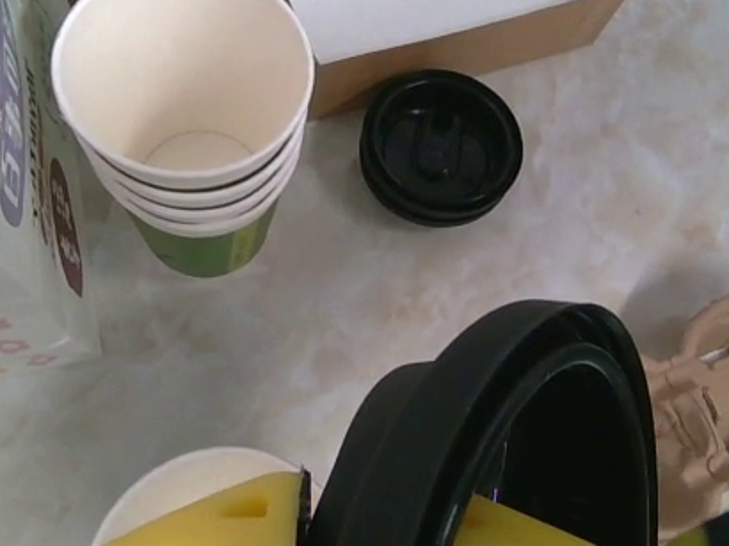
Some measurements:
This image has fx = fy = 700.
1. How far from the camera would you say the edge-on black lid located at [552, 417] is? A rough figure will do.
~14 centimetres.
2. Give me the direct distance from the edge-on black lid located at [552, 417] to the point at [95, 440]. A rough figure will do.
~27 centimetres.
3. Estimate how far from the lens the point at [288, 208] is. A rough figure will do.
~40 centimetres.
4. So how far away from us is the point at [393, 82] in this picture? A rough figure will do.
~39 centimetres.
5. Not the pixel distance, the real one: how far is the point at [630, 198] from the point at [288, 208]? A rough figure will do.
~21 centimetres.
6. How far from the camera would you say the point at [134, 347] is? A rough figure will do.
~36 centimetres.
